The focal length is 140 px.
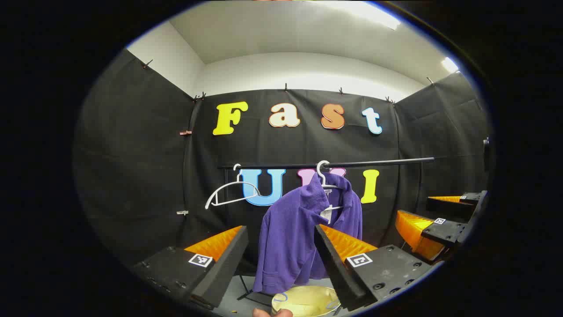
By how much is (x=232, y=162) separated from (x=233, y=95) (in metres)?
0.659

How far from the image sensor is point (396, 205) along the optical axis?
860 mm

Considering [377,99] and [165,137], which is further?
[377,99]

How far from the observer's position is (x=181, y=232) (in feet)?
2.414

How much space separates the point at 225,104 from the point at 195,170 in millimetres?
657

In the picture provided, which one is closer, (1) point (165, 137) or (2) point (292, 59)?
(1) point (165, 137)

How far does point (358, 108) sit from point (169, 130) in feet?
4.957

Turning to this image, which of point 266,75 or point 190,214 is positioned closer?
point 190,214

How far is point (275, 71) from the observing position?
1.421 meters

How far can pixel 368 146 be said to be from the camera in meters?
0.936

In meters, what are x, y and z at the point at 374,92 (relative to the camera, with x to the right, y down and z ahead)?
(0.954, -0.787, 1.062)

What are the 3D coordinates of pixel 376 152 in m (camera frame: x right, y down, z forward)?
(0.746, -0.068, 0.923)

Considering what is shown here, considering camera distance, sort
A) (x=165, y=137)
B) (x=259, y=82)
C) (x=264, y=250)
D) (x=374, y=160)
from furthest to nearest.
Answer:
(x=259, y=82), (x=374, y=160), (x=165, y=137), (x=264, y=250)

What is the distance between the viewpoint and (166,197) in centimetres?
69.3

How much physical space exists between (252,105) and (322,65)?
4.187 ft

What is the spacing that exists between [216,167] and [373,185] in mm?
1201

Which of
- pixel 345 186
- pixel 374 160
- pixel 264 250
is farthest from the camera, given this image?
pixel 374 160

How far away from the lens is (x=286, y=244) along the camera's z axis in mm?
390

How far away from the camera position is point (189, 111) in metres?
0.984

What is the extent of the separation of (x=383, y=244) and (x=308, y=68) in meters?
2.414

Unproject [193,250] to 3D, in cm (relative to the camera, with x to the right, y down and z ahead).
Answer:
(-7.4, 8.7, 7.6)

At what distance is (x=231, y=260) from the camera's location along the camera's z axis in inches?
3.25

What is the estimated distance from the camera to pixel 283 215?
40.4 centimetres
